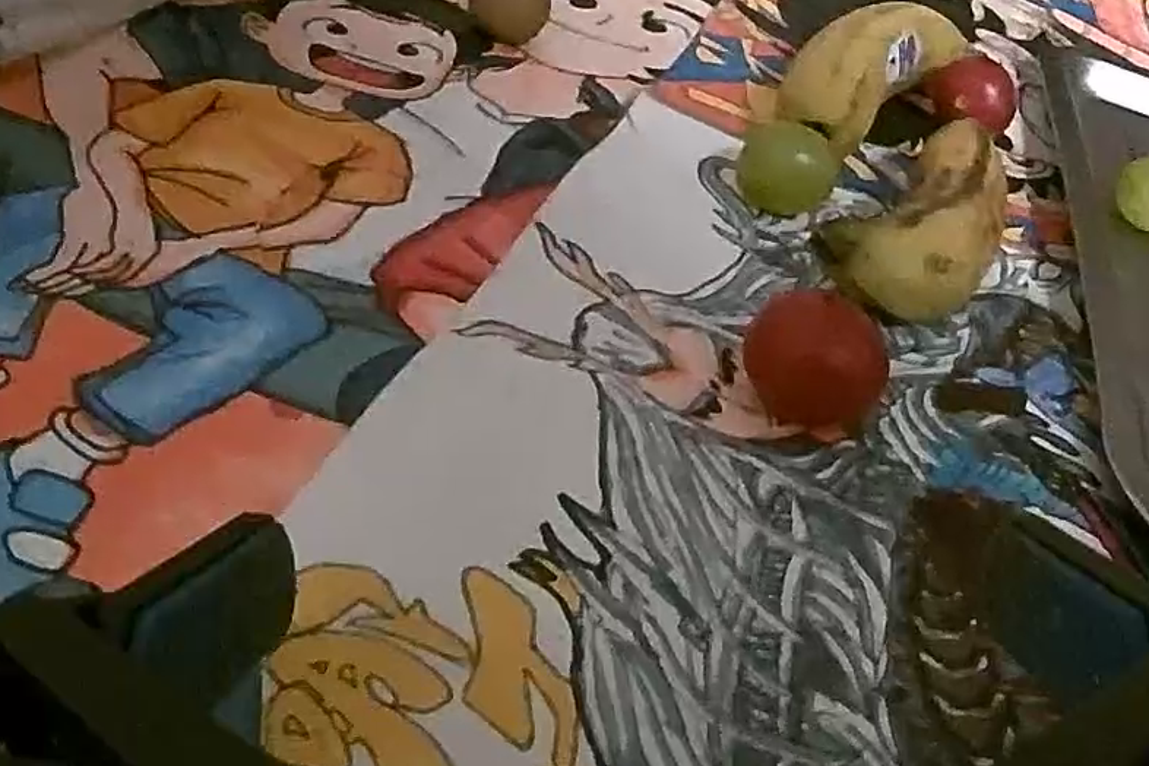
<question>Suppose the banana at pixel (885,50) moved straight down the image without any sideways drift. Would it end up in the right half of the frame?</question>
<answer>yes</answer>
<question>If the gripper always grabs whichever remaining object is closest to the camera, would it grab the banana earlier than the reddish fruit at pixel (812,354)?</question>
<answer>no</answer>
